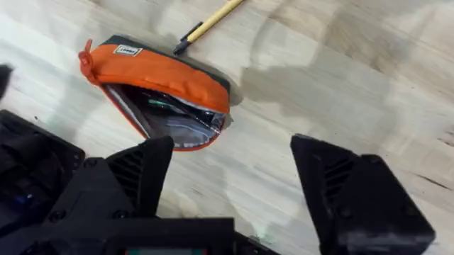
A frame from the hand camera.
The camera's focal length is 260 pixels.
Roughly how long would you say the bag is? 8.2 in.
check: width of the bag < 8 in? Yes.
In this picture, how far from the camera is the bag? 13.1 in.
